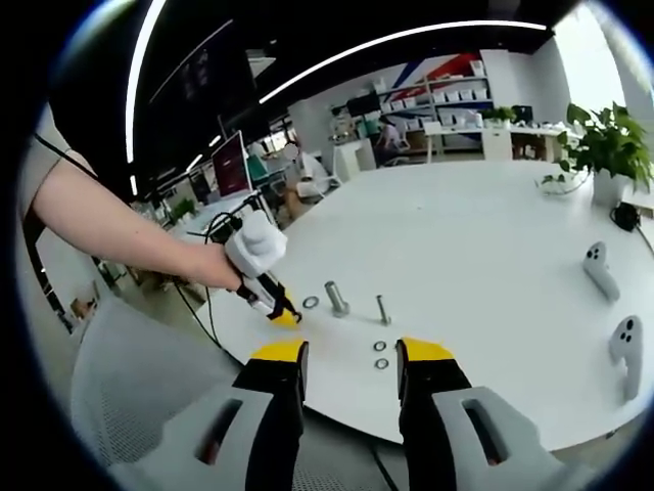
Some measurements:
How far apart are the spot at column 499, row 146 and the spot at column 298, row 179 in real space, point to point, in cm? A rough figure will do. Answer in a sentence.
Taking depth into account, the spot at column 499, row 146 and the spot at column 298, row 179 are 281 centimeters apart.
Which is more close to camera, the spot at column 355, row 392 or the spot at column 298, row 179? Answer in a sentence.
Comparing how far the spot at column 355, row 392 and the spot at column 298, row 179 are from the camera, the nearer is the spot at column 355, row 392.
Is the spot at column 267, row 361 further back in the scene than the spot at column 304, row 221? (Y/N)
N
Find the depth of the spot at column 375, row 206. (Unit: cm) A rough figure will do. Answer in a sentence.
In this image, the depth of the spot at column 375, row 206 is roughly 75 centimeters.
At what distance from the camera does the spot at column 499, row 146 appear, in cm? A rough figure will do. Answer in a sentence.
Relative to the camera, the spot at column 499, row 146 sits at a depth of 206 centimeters.
